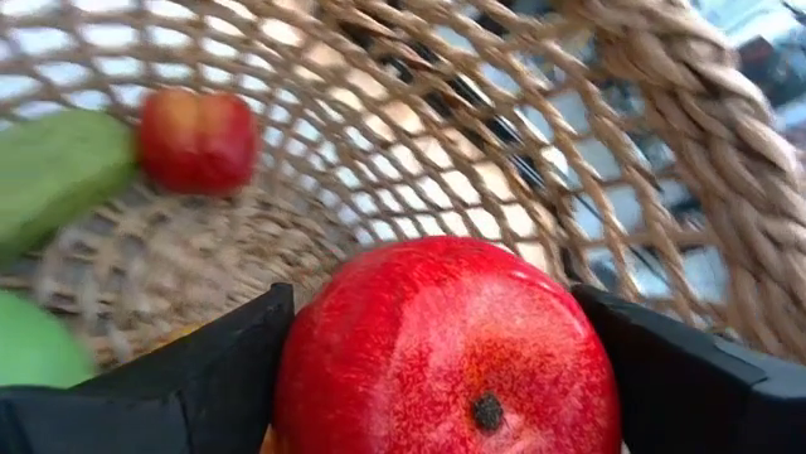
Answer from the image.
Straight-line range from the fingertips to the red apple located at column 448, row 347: 0.033m.
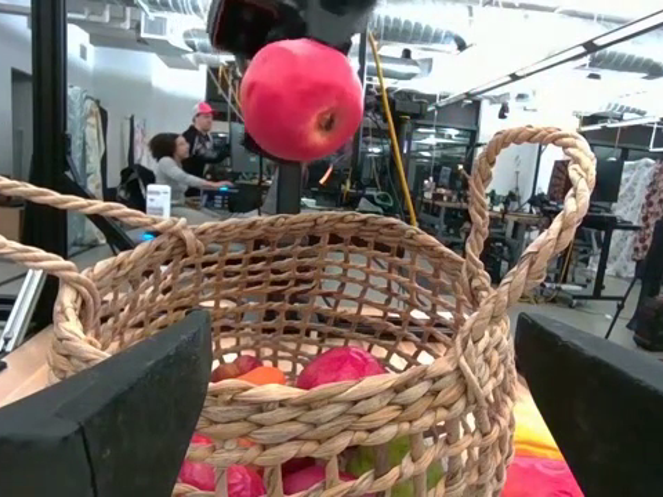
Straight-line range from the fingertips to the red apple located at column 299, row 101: 0.171m.
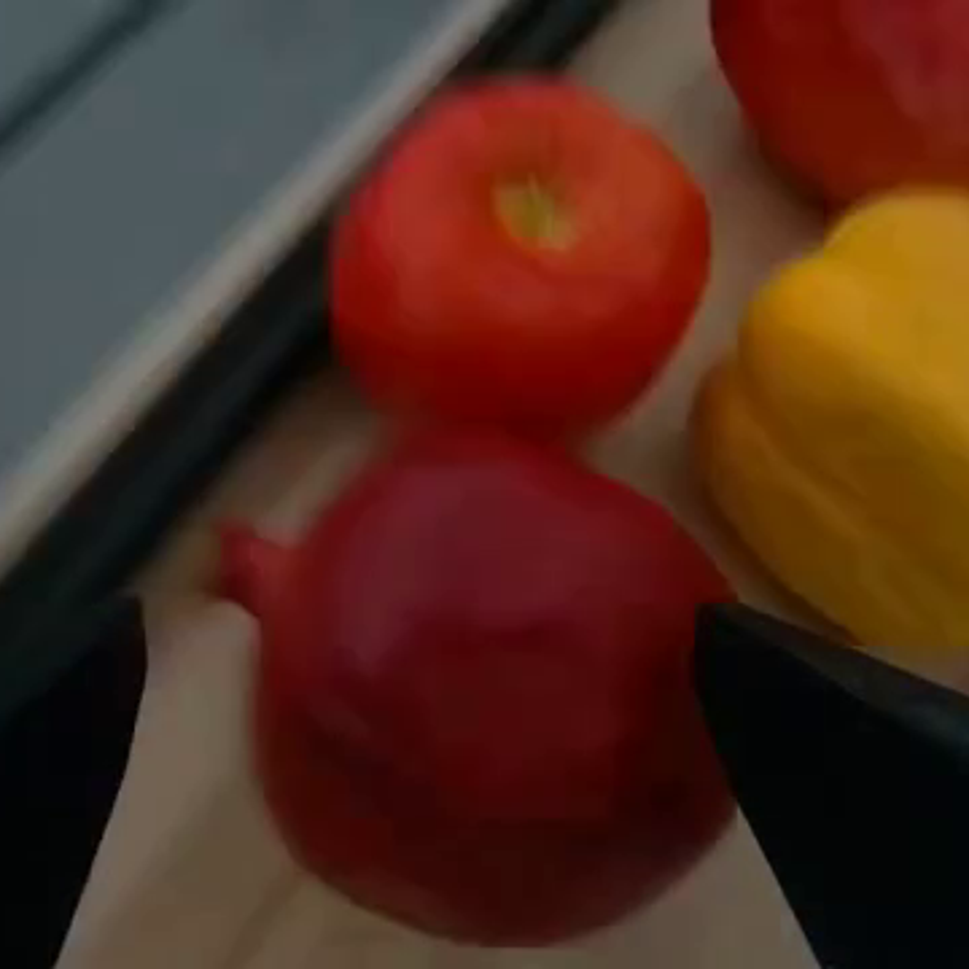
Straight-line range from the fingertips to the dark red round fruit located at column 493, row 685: 0.009m.
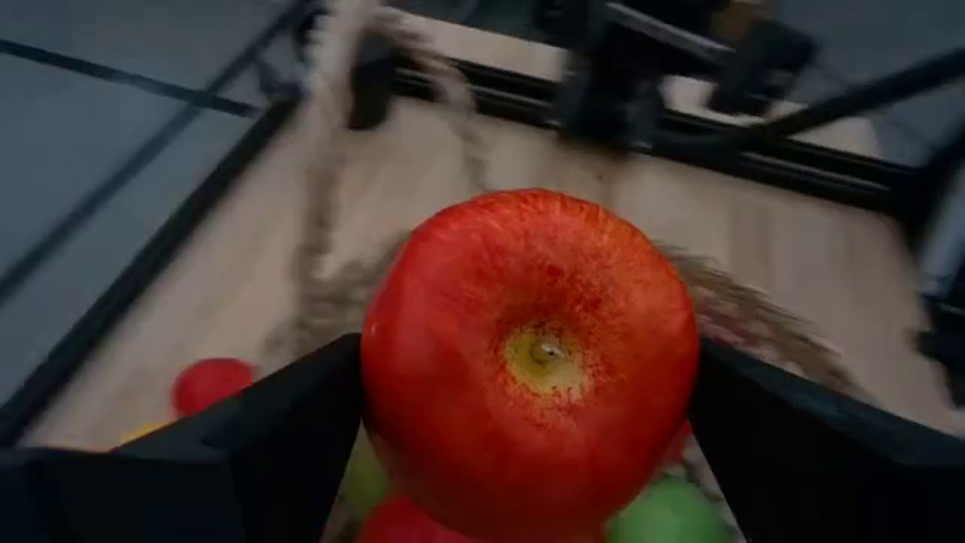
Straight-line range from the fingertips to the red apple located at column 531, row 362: 0.018m.
